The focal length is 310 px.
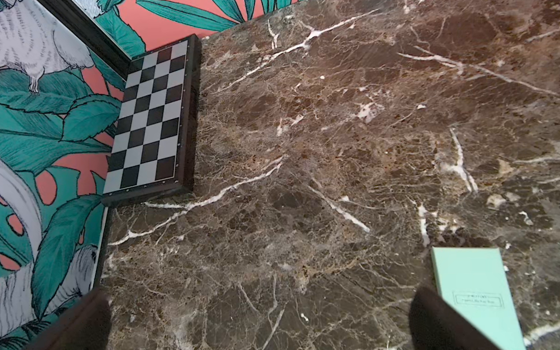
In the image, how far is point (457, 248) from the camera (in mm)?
327

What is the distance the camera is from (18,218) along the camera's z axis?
39.9cm

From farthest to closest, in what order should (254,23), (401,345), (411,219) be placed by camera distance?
(254,23), (411,219), (401,345)

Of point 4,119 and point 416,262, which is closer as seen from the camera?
point 416,262

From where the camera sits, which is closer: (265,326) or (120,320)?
(265,326)

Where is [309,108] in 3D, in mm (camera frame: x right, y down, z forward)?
(40, -91, 438)

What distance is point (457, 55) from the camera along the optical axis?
0.396 m

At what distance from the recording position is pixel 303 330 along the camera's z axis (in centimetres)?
34.4

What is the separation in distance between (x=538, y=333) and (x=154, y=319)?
0.385 metres

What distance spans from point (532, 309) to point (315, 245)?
0.626ft

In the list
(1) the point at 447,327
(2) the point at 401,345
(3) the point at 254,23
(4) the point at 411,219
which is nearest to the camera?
(1) the point at 447,327

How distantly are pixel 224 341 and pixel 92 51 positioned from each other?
0.541 m

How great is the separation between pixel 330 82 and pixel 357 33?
0.296 feet

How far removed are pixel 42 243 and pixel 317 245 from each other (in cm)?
38.2

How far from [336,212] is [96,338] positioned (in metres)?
0.306

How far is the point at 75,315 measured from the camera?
0.083 metres

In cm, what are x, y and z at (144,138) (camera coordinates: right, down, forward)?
(-21.8, -5.6, 47.7)

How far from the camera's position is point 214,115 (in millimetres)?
491

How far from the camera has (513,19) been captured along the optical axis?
1.277 feet

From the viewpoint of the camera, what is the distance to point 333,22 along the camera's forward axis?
0.480 meters

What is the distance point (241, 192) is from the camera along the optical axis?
0.423m

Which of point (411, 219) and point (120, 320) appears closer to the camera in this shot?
point (411, 219)

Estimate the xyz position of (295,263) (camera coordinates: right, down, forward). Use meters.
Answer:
(0.016, 0.091, 0.370)
